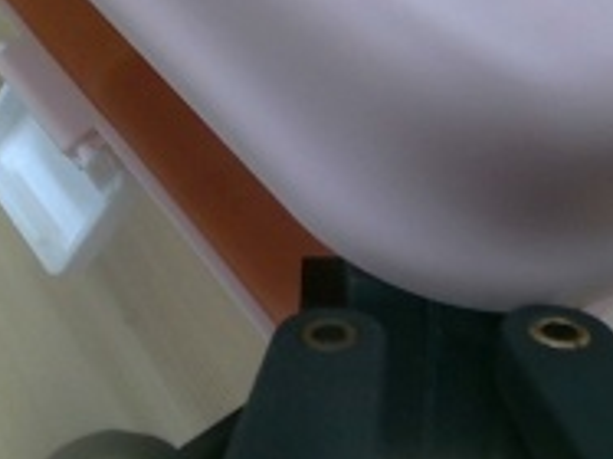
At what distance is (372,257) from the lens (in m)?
0.084

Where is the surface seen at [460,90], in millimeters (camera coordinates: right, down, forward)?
(15, -14, 68)

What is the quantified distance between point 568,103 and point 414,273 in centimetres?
2.7

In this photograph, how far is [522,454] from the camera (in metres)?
0.073

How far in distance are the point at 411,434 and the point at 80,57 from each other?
11.1 cm

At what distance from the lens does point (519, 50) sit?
0.067m

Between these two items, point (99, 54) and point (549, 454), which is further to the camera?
point (99, 54)

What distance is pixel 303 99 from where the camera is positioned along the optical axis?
0.080 meters

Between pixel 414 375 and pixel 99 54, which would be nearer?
pixel 414 375

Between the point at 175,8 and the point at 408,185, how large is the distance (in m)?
0.038

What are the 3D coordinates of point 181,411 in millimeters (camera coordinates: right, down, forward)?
(-42, 62, 252)

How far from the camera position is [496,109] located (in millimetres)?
68

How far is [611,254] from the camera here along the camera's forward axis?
84 mm

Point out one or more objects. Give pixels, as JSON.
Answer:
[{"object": "white latch", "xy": [40, 181]}]

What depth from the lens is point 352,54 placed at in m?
0.073

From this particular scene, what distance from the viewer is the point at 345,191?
0.082 metres

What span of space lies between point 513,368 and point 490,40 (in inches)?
1.26
